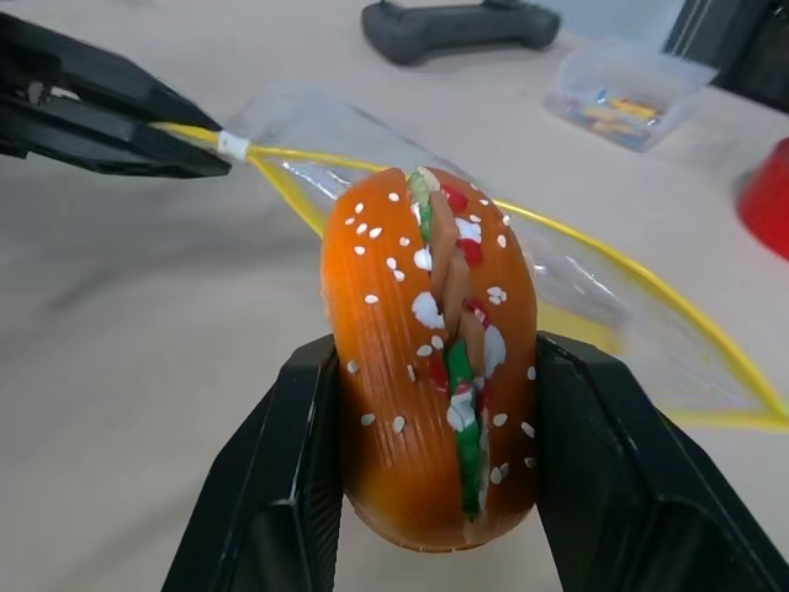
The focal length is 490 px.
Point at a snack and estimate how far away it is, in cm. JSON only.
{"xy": [425, 280], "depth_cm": 7.4}
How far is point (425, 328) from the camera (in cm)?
7.1
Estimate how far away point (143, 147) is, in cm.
15.3
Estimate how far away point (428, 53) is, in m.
0.47
